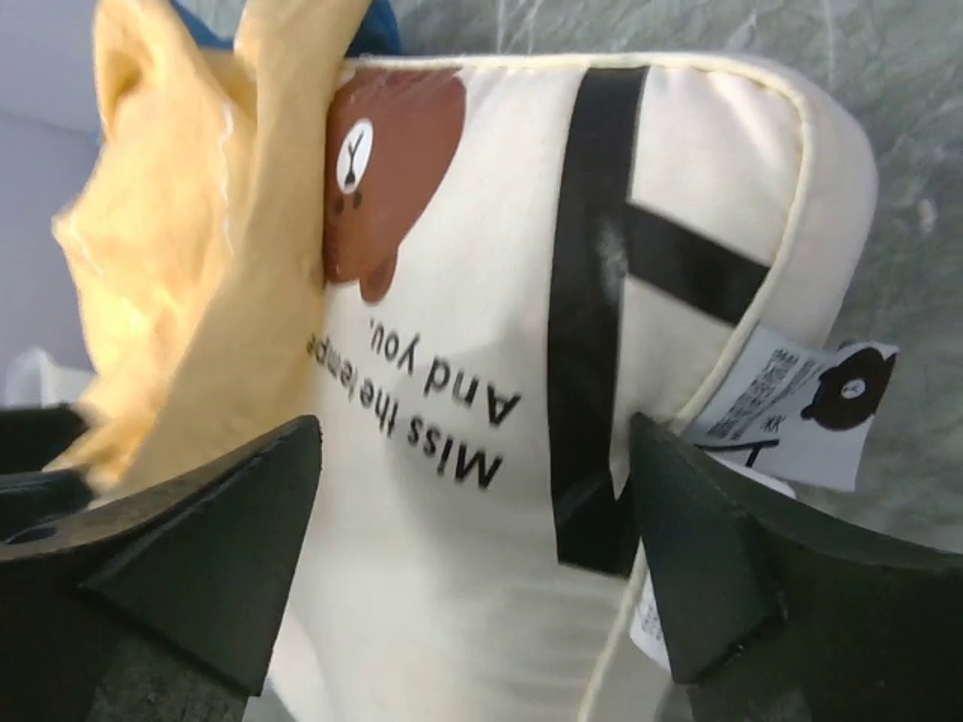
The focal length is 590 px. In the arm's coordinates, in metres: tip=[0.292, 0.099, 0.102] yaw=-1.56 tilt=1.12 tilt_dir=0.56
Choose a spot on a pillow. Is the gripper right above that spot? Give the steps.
Pillow: at (563, 236)
Where the gripper would land: (472, 431)
Gap right in the image ~ 0.024 m
Gap up in the image ~ 0.046 m
Image right, in the arm's axes = (cos(yaw), sin(yaw)) = (cos(-1.56), sin(-1.56)) = (0.011, -1.000)
Image up, in the arm's axes = (-sin(yaw), cos(yaw)) = (1.000, 0.011)
Move = gap right * image right + gap up * image up = 0.024 * (0.011, -1.000) + 0.046 * (1.000, 0.011) = (0.046, -0.023) m
Goal = tip + move = (0.292, 0.099) + (0.046, -0.023) = (0.338, 0.076) m
Distance to move = sqrt(0.046**2 + (-0.023)**2) = 0.051 m
Lined up (within 0.02 m)? 0.051 >= 0.02, so no
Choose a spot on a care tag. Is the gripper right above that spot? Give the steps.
Care tag: at (793, 406)
Where the gripper would land: (472, 431)
Gap right in the image ~ 0.065 m
Gap up in the image ~ 0.008 m
Image right, in the arm's axes = (cos(yaw), sin(yaw)) = (cos(-1.56), sin(-1.56)) = (0.011, -1.000)
Image up, in the arm's axes = (-sin(yaw), cos(yaw)) = (1.000, 0.011)
Move = gap right * image right + gap up * image up = 0.065 * (0.011, -1.000) + 0.008 * (1.000, 0.011) = (0.009, -0.065) m
Goal = tip + move = (0.292, 0.099) + (0.009, -0.065) = (0.301, 0.034) m
Distance to move = sqrt(0.009**2 + (-0.065)**2) = 0.066 m
Lined up (within 0.02 m)? 0.066 >= 0.02, so no
